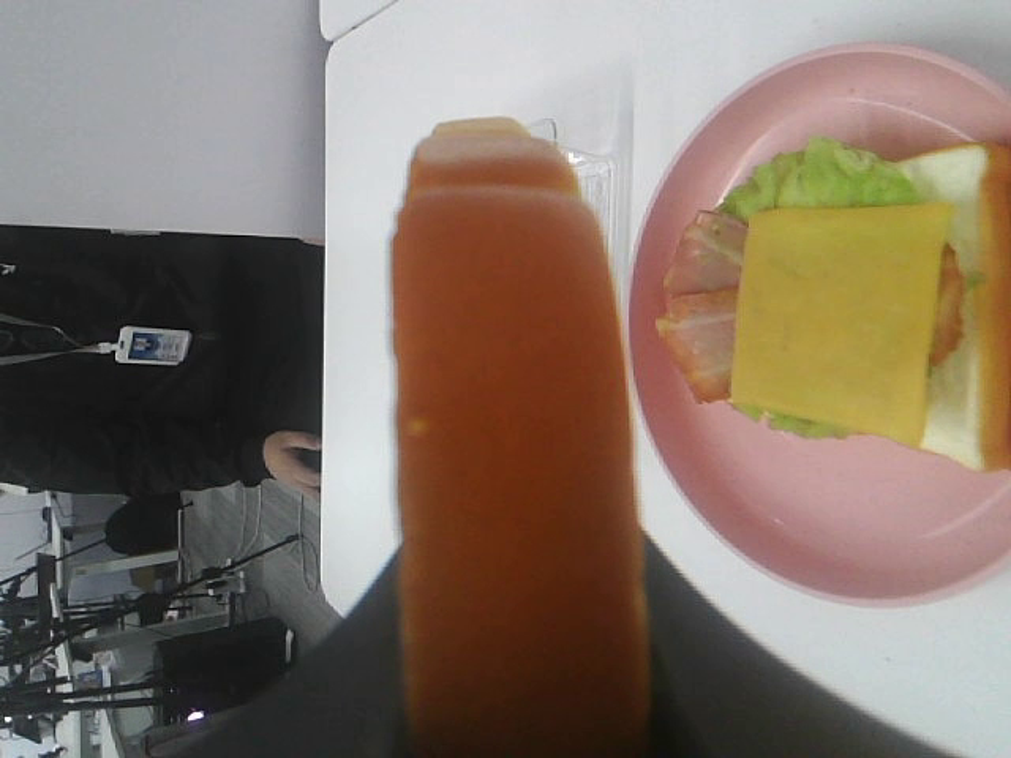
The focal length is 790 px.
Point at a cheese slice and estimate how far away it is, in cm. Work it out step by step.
Location: (838, 303)
Edge pixels: (824, 422), (851, 209)
Size in the image = sqrt((851 - 824)**2 + (422 - 209)**2) = 215 px
Real size ~ 7.8 cm
Depth = focal length * real size / size in the image = 790 * 7.8 / 215 = 28.7 cm
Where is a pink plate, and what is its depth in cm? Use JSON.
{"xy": [864, 520], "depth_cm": 32.0}
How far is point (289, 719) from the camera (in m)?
0.067
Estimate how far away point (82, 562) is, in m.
4.462
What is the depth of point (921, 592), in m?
0.278
